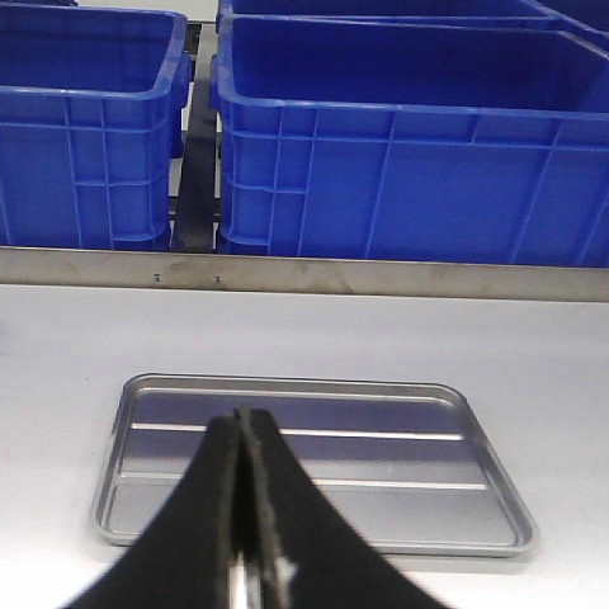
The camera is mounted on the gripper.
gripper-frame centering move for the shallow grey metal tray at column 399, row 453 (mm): 101 right / 162 down
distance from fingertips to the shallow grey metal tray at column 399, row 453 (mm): 302
